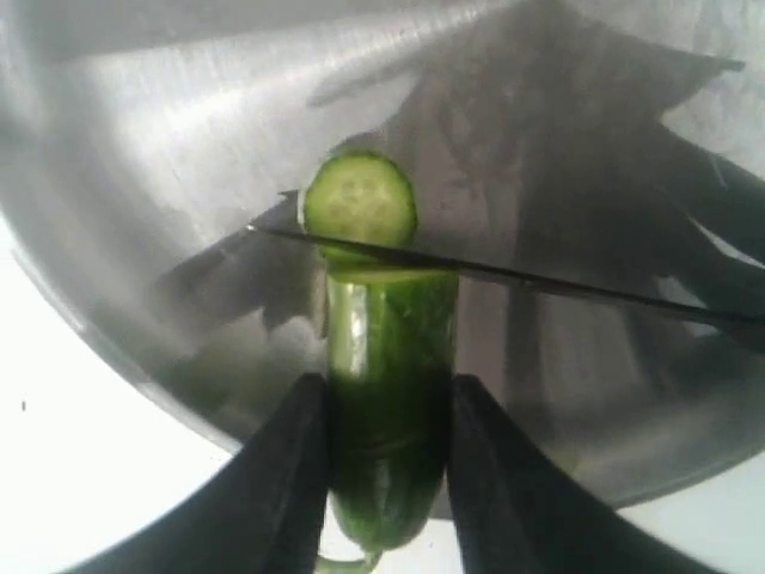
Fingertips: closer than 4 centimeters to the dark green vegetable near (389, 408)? yes
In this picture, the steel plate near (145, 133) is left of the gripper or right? left
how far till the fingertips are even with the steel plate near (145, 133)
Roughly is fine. 3 centimeters
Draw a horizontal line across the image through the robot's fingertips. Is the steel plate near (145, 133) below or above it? above
